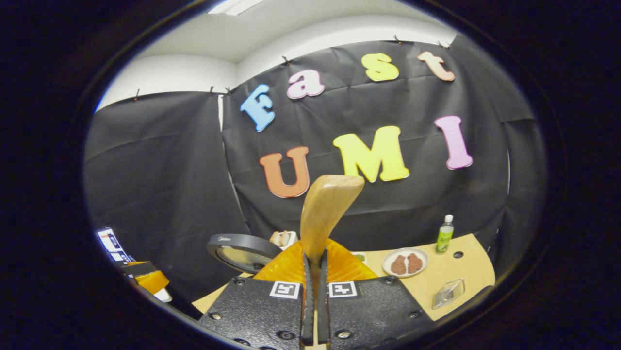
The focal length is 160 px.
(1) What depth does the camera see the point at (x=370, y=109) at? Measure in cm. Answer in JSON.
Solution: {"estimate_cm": 68.3}
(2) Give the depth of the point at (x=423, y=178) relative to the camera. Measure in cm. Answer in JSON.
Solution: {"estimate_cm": 60.9}
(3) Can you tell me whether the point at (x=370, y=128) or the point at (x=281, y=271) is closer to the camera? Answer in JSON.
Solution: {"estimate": "point at (x=281, y=271)"}
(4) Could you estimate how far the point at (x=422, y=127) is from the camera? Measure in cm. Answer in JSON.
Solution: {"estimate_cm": 59.2}
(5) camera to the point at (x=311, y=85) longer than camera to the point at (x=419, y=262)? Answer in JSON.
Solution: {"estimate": true}
